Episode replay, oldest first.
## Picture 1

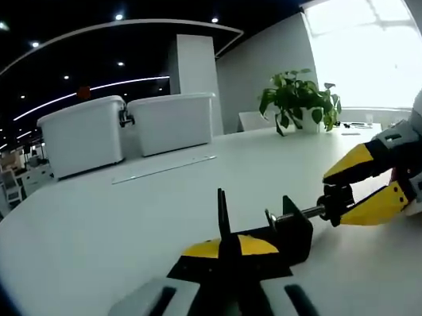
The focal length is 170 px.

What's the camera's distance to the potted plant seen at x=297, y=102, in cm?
Approximately 64.6 centimetres
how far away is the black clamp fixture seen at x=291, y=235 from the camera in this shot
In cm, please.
Approximately 9.2 centimetres
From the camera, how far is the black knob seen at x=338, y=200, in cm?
Approximately 9.0 centimetres
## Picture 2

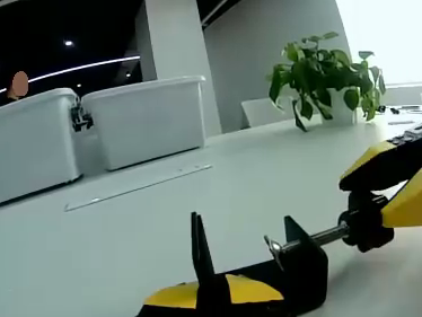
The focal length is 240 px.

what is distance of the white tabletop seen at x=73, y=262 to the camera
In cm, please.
Approximately 18.3 centimetres
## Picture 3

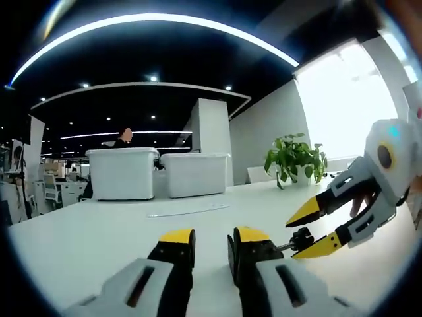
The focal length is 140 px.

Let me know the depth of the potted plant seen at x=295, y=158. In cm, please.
Approximately 69.3 centimetres
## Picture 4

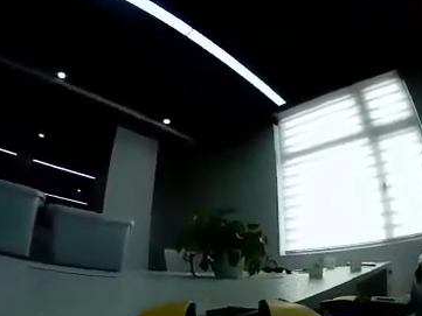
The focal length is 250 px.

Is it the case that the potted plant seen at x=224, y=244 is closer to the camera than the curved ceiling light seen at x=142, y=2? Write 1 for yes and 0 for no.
1
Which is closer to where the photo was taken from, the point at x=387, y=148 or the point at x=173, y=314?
The point at x=173, y=314
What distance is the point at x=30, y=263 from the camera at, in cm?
Approximately 63.4 centimetres
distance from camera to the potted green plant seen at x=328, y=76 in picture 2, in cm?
Approximately 64.6 centimetres
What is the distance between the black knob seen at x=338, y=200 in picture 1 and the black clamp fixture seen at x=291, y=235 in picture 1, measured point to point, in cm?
Approximately 4.2 centimetres
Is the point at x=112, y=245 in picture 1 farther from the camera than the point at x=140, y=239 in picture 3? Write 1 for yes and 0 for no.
0
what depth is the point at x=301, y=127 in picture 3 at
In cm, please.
Approximately 219.8 centimetres
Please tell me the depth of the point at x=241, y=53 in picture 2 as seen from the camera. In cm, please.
Approximately 352.8 centimetres
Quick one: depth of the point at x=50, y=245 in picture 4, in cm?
Approximately 80.3 centimetres
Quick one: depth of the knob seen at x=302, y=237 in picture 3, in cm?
Approximately 12.5 centimetres
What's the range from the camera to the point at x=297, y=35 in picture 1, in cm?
Approximately 190.1 centimetres
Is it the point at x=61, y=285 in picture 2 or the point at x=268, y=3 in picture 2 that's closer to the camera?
The point at x=61, y=285 in picture 2
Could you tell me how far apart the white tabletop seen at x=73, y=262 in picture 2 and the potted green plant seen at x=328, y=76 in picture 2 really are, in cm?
Approximately 76.4 centimetres
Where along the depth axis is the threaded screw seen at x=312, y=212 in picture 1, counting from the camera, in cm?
Approximately 10.0 centimetres
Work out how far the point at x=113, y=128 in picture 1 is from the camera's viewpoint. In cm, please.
Approximately 59.4 centimetres
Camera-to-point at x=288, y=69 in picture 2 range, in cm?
Approximately 74.4 centimetres
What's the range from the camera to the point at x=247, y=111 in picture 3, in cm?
Approximately 386.9 centimetres
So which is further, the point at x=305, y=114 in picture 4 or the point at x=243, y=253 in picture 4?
The point at x=305, y=114 in picture 4
